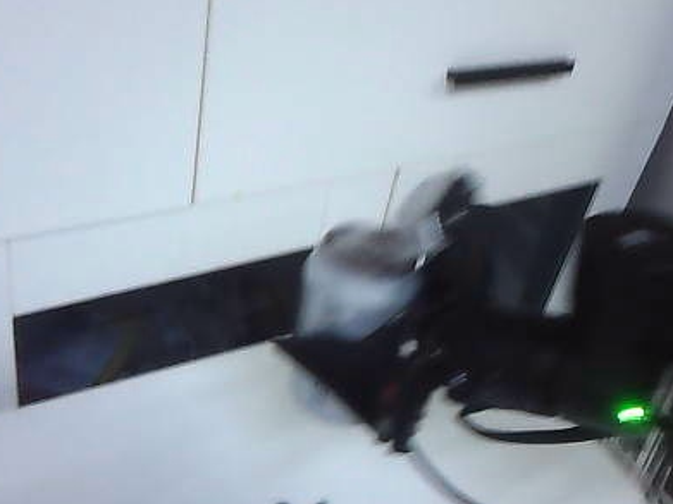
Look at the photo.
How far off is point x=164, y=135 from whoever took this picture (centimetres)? 55.5cm.
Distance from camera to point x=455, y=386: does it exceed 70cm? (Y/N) N.
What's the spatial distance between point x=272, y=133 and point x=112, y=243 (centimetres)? 14.6cm.
